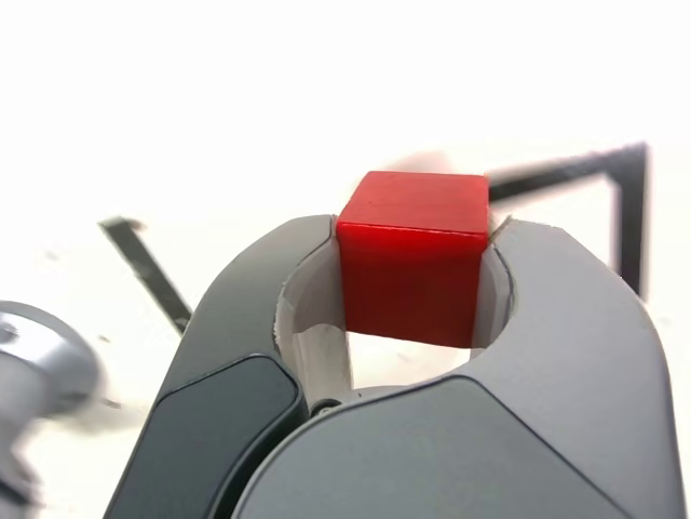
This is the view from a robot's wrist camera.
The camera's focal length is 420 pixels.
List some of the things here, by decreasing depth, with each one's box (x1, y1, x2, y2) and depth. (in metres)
- black tape strip: [99, 217, 191, 334], 0.239 m
- black tape strip: [489, 143, 647, 296], 0.207 m

